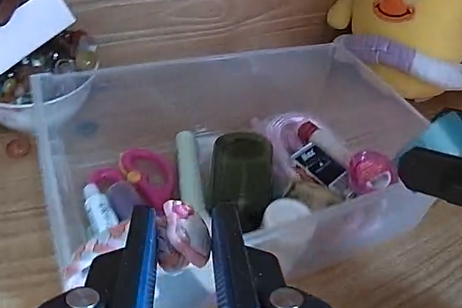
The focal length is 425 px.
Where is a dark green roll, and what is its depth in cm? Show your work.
Location: (242, 169)
Endpoints: (209, 177), (273, 185)
Apparent size = sqrt((273 - 209)^2 + (185 - 177)^2) = 64 px
Physical size: about 4.1 cm
Distance from the camera = focal length * physical size / apparent size = 425 * 4.1 / 64 = 27.2 cm
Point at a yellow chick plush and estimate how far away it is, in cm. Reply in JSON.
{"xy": [414, 18], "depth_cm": 35.5}
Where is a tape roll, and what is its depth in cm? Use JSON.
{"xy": [449, 135], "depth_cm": 15.5}
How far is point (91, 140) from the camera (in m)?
0.322
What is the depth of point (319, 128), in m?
0.303
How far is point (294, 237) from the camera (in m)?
0.200
